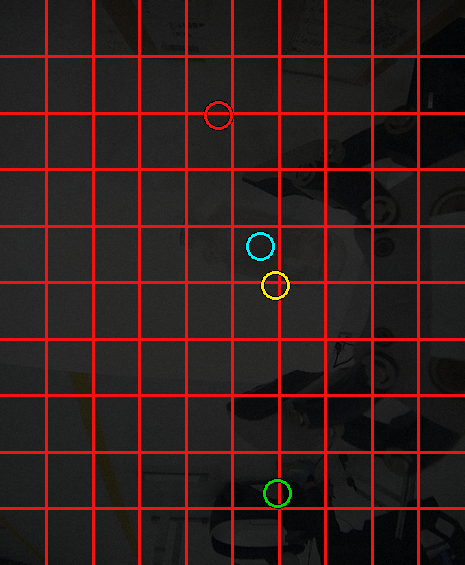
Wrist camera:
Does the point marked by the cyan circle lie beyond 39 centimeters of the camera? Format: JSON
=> {"answer": false}
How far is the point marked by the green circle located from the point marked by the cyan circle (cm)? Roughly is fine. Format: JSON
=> {"answer_cm": 184}
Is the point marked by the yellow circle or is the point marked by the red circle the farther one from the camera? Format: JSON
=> {"answer": "point marked by the yellow circle"}
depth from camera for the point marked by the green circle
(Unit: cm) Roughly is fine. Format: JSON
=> {"answer_cm": 135}
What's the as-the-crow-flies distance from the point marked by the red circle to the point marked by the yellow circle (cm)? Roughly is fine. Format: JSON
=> {"answer_cm": 20}
